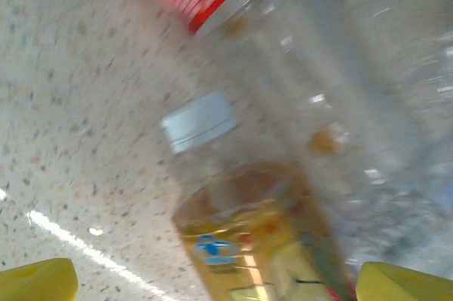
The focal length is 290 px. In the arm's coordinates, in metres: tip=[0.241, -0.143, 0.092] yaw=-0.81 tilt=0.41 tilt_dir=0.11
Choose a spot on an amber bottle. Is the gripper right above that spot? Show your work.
Amber bottle: at (261, 262)
Going straight down, the gripper lands at: (200, 244)
Offset right in the picture: about 0.021 m
Offset up in the picture: about -0.004 m
Picture right, in the arm's axes = (cos(yaw), sin(yaw)) = (cos(-0.81), sin(-0.81)) = (0.689, -0.724)
Picture up, in the arm's axes = (-sin(yaw), cos(yaw)) = (0.724, 0.689)
Move = offset right * picture right + offset up * picture up = 0.021 * (0.689, -0.724) + (-0.004) * (0.724, 0.689) = (0.012, -0.018) m
Goal = tip + move = (0.241, -0.143) + (0.012, -0.018) = (0.253, -0.161) m
Length of the move = sqrt(0.012^2 + (-0.018)^2) = 0.022 m
Lined up (within 0.02 m)? 0.022 >= 0.02, so no
